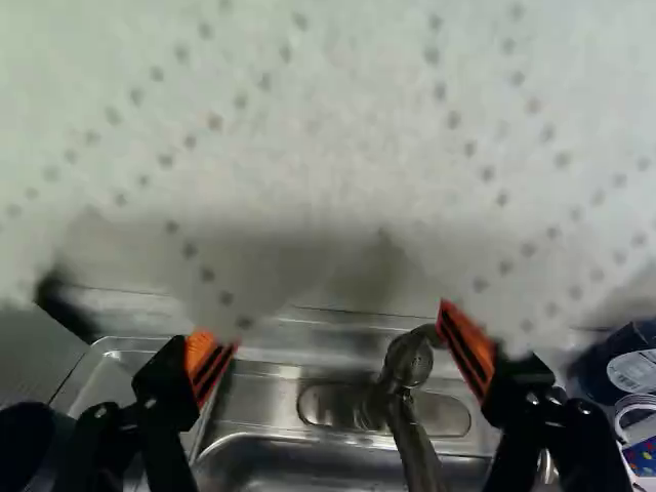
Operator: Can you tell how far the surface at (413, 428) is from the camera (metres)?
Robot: 0.226
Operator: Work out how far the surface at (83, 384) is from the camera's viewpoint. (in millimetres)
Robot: 365
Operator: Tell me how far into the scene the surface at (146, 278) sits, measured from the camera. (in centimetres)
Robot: 36.4
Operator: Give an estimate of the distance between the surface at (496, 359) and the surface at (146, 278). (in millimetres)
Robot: 440
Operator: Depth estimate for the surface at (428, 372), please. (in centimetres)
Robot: 25.1
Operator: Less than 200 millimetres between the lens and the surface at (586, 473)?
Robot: yes
